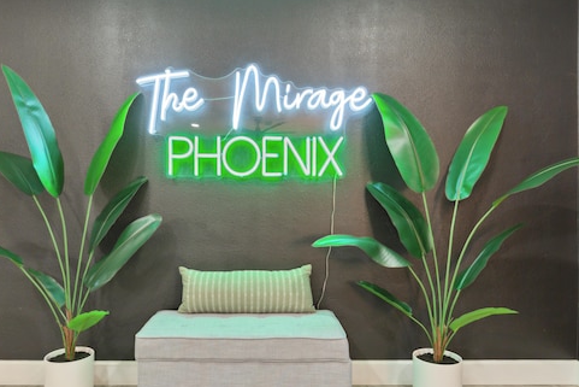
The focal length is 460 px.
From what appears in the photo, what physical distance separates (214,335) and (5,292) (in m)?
1.41

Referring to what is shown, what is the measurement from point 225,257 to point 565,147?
2142mm

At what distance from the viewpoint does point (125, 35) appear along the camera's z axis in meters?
2.69

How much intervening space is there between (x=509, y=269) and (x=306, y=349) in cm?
144

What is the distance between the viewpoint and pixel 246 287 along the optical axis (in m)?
2.54

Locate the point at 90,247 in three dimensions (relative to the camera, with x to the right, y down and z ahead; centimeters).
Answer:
(-108, 29, 244)

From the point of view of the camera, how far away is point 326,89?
2749mm

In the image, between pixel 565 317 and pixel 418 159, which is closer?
pixel 418 159

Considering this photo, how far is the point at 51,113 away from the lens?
2648mm

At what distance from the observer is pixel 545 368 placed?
2884 millimetres

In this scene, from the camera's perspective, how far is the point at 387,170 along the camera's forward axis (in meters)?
2.81

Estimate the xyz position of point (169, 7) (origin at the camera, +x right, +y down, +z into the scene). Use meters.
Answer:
(-0.73, -1.13, 2.71)

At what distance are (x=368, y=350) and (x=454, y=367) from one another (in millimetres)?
523

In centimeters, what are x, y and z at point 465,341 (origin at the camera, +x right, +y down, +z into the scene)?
(104, 88, 288)

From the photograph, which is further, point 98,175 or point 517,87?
point 517,87

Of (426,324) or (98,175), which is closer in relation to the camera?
(98,175)

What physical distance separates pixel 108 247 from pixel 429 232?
1823 millimetres

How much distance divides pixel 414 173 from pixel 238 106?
1.05 meters

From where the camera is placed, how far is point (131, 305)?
8.84ft

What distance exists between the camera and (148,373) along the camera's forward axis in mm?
2155

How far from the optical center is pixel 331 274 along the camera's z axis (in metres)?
2.79
